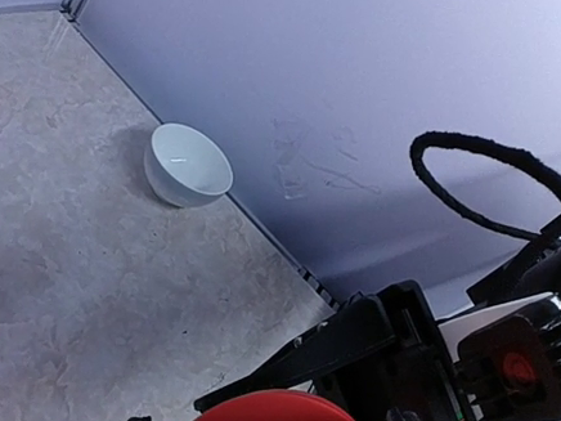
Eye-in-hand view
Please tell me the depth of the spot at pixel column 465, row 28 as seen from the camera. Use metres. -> 0.542 metres
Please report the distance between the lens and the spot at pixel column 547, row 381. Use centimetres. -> 10.5 centimetres
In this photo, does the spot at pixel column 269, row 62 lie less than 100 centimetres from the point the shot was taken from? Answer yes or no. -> yes
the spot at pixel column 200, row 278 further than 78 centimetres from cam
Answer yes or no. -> no
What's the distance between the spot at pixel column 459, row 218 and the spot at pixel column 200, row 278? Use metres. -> 0.383 metres
